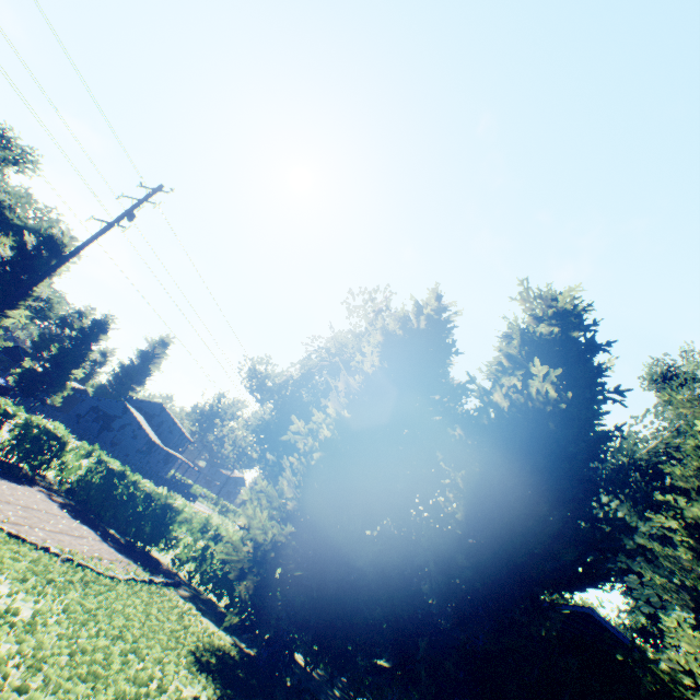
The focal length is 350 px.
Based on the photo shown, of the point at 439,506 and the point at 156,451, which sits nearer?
the point at 439,506

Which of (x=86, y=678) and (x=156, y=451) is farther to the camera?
(x=156, y=451)

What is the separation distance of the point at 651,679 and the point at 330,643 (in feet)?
24.3

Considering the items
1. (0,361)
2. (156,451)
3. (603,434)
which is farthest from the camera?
(0,361)

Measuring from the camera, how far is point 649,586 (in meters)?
19.0

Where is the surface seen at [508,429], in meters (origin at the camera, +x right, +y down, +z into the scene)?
(4.22, 2.12, 9.34)

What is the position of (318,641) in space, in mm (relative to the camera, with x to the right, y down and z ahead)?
(-656, 6135, 7367)

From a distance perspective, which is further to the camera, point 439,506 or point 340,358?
point 340,358

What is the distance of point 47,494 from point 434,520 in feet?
42.2

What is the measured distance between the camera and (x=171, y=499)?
1250cm

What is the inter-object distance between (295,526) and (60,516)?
7122 millimetres

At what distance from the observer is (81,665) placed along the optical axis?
4.67m

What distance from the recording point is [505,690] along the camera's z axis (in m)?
6.61

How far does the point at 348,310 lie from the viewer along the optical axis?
2953 cm

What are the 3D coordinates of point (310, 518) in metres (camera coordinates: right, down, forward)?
(-1.07, 4.53, 9.39)

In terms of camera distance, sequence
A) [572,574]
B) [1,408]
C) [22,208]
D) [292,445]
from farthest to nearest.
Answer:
[22,208] → [292,445] → [1,408] → [572,574]

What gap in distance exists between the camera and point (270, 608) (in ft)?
24.0

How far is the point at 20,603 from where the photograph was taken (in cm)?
533

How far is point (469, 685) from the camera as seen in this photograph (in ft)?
21.6

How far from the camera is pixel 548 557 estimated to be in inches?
297

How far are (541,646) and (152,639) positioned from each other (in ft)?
22.7

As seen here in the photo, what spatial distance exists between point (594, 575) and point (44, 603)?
34.4 feet

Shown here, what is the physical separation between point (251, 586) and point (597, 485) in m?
9.25
